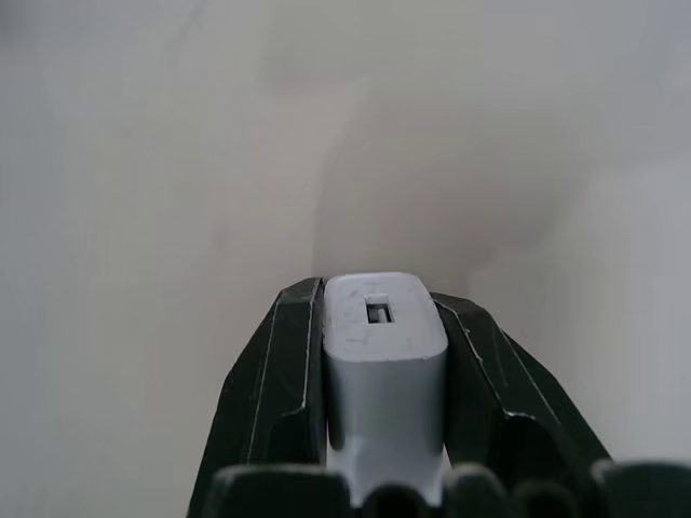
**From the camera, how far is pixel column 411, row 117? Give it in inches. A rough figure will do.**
4 in.

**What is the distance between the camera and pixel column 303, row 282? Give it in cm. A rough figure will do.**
9 cm.

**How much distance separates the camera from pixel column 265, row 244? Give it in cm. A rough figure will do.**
11 cm.

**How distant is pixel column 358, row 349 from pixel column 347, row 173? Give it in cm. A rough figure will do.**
5 cm.

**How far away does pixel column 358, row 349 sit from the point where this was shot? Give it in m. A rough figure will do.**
0.07 m.

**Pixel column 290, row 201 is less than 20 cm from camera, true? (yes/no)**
Yes.

